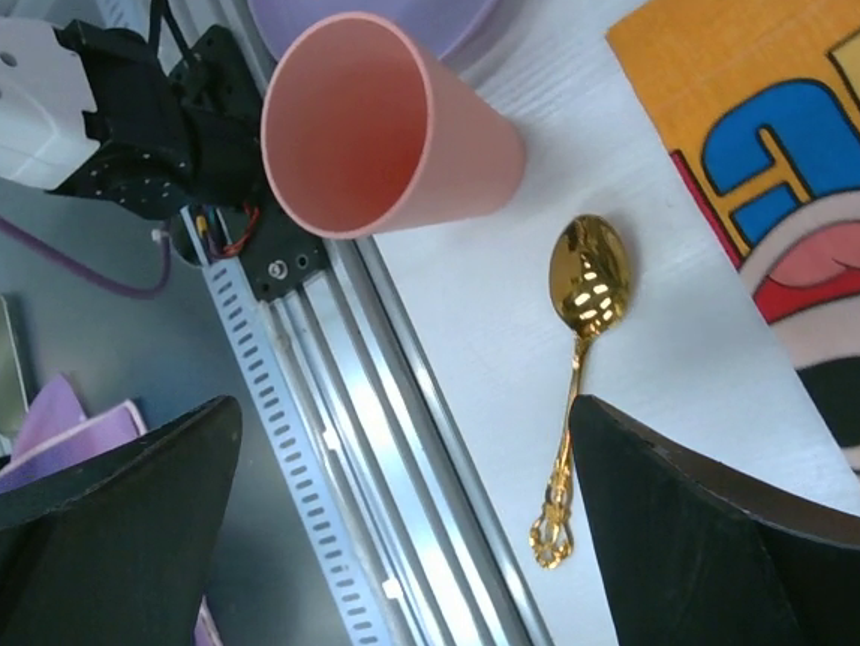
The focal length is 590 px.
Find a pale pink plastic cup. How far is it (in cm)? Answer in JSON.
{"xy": [379, 143], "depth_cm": 29.2}
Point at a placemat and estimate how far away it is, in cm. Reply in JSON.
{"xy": [758, 63], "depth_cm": 26.2}
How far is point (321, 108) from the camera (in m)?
0.265
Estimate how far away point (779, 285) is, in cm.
26.7
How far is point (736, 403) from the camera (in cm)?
28.5
